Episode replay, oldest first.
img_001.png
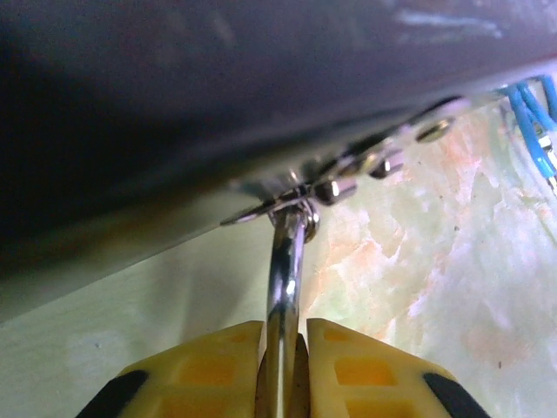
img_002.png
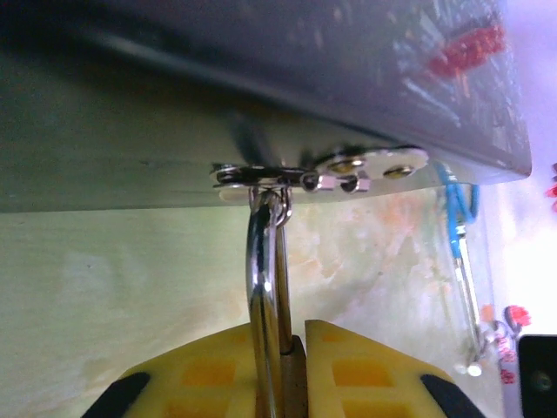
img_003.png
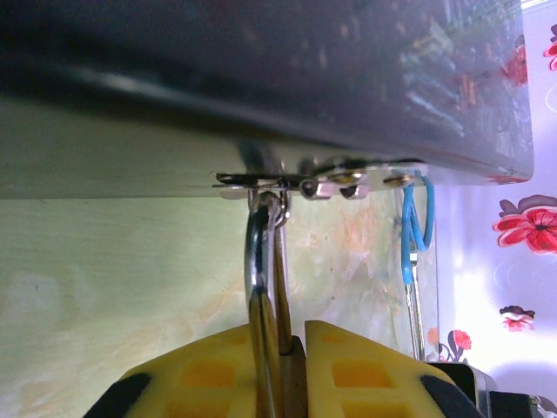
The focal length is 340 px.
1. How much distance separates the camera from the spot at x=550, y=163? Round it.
~50 cm
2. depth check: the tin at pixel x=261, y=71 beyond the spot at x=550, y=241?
no
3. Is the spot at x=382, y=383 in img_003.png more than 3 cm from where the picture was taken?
yes
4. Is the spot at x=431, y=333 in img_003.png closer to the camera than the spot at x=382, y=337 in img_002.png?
no
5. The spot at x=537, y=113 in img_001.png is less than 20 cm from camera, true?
no
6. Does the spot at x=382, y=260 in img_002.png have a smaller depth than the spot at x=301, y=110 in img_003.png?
no
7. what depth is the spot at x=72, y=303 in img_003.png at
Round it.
~10 cm
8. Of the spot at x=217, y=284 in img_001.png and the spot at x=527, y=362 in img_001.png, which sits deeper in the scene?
the spot at x=527, y=362 in img_001.png
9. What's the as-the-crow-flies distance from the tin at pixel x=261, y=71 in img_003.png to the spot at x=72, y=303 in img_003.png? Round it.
~10 cm
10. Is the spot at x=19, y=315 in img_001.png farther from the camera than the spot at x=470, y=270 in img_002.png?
no
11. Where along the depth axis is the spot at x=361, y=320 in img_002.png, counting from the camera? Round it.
~20 cm
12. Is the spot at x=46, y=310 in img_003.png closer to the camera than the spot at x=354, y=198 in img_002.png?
yes
